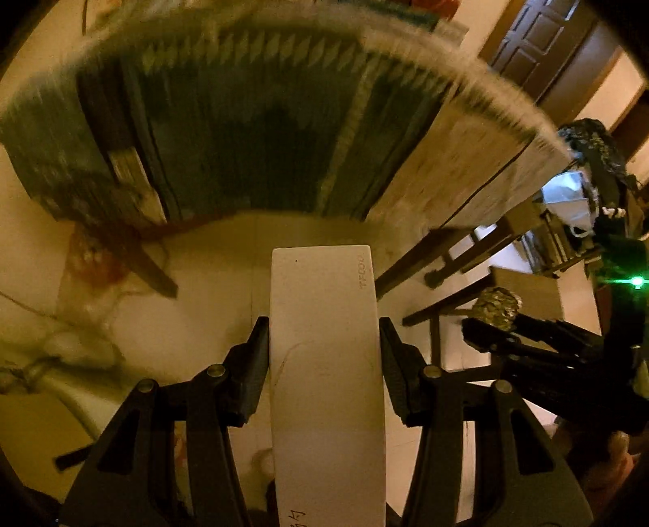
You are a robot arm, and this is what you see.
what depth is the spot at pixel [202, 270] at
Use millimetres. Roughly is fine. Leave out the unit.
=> 700
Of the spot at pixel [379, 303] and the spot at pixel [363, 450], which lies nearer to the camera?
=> spot at pixel [363, 450]
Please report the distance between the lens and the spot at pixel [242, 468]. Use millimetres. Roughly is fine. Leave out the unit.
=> 494
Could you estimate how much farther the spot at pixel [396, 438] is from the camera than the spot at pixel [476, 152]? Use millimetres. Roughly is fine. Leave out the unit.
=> 433
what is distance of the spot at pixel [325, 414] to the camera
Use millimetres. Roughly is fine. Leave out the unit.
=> 82
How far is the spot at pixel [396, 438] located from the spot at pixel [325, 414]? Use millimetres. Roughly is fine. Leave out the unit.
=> 800
